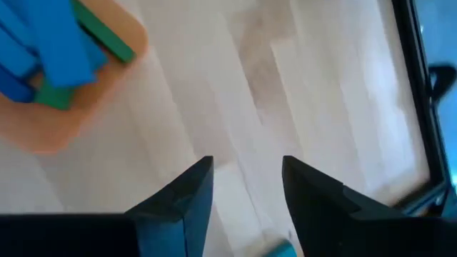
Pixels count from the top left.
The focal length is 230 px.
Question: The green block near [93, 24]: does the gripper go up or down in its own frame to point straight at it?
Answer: up

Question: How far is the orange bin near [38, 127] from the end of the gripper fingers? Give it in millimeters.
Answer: 229

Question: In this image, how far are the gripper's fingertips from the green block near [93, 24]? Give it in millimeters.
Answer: 221

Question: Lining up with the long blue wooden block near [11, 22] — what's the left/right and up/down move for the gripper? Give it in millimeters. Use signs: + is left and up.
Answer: 194, 72

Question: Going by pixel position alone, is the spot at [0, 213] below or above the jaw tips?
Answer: below

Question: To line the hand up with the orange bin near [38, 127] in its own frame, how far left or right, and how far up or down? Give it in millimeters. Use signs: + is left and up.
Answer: 198, -22

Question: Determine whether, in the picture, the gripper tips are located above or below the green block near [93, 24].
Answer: below

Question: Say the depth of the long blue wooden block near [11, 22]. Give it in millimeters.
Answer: 194

